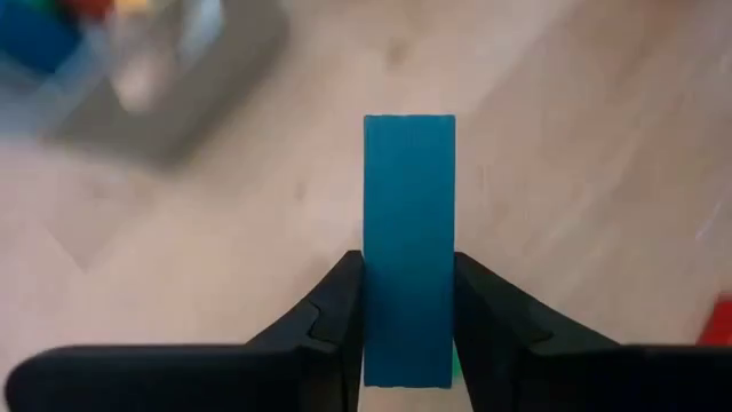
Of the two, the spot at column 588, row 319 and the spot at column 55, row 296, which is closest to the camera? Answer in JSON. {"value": "spot at column 588, row 319"}
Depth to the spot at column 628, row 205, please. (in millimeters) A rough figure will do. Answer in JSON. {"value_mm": 180}
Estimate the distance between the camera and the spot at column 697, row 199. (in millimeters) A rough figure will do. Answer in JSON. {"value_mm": 177}
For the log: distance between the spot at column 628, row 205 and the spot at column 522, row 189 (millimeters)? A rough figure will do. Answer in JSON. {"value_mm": 51}
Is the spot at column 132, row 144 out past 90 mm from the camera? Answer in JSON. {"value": true}
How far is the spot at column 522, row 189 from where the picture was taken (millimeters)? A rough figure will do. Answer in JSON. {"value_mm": 186}
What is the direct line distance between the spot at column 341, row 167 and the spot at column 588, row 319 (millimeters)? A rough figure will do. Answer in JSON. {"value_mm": 142}
